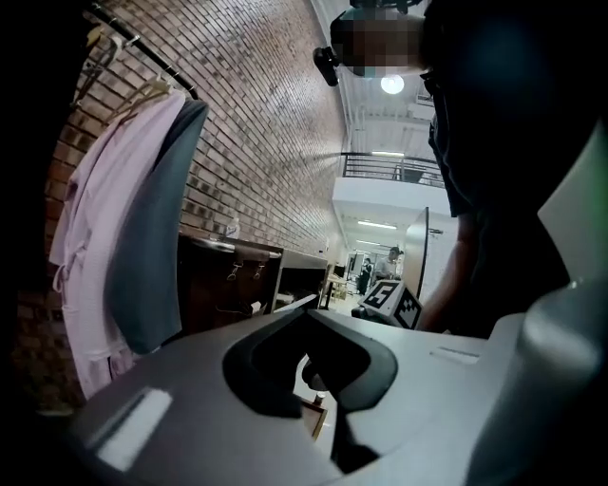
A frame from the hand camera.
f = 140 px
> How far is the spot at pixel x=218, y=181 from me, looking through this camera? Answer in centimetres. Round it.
Around 70cm
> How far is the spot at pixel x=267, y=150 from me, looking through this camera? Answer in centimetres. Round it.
Around 100cm
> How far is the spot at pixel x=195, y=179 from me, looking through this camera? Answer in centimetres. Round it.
Around 57cm
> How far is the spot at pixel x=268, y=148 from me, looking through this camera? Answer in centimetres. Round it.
Around 100cm
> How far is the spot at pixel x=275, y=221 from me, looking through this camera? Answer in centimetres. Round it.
Around 129cm
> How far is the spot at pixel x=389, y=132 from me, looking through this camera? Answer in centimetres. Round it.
Around 352cm
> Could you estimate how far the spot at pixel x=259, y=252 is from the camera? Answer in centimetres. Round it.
Around 45cm
